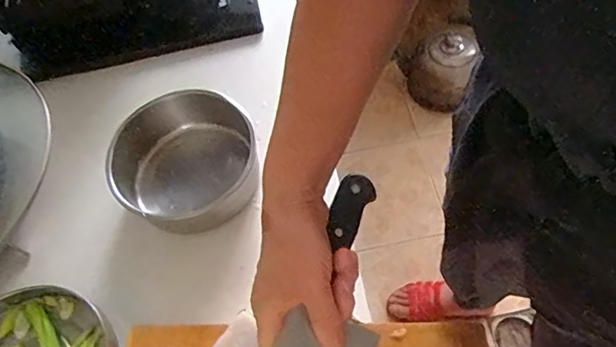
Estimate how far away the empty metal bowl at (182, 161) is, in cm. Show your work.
Edges: (105, 161), (259, 161)
Actual size ≈ 16.8 cm
Apparent size = 259 - 105 = 154 px
Focal length ≈ 500 px
Depth = focal length × actual size / apparent size = 500 × 16.8 / 154 = 54.5 cm
